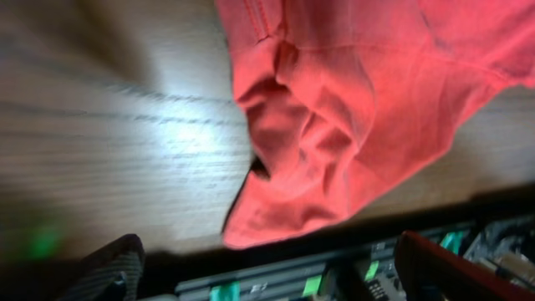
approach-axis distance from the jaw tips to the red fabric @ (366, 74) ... 9.6 cm
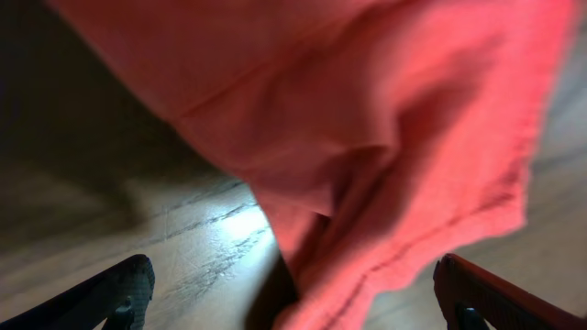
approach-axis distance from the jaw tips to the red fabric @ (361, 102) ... 3.3 cm
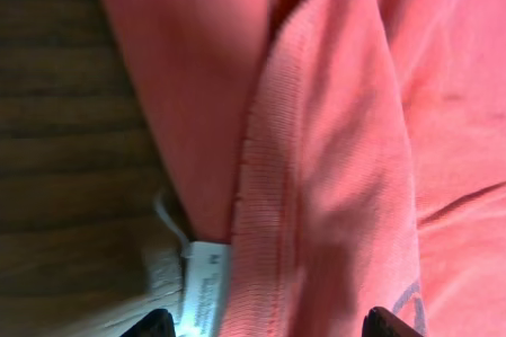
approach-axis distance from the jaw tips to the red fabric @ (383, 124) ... 4.9 cm
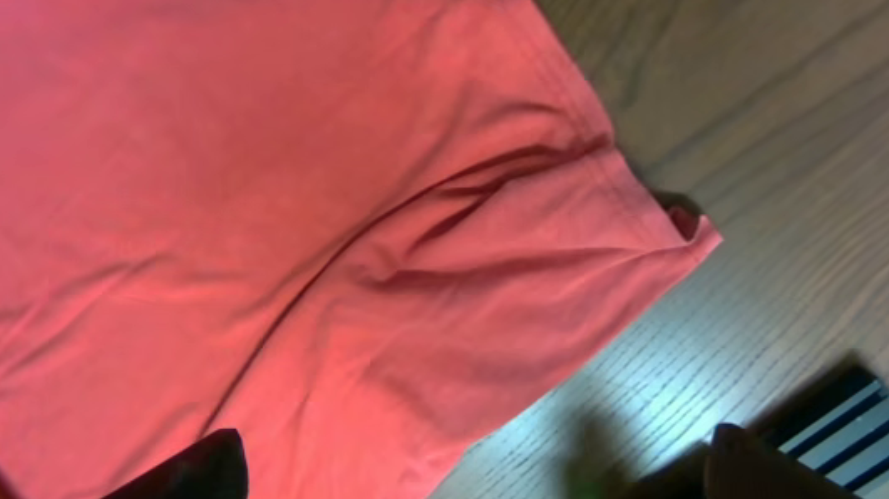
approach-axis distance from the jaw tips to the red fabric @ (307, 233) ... 23.7 cm
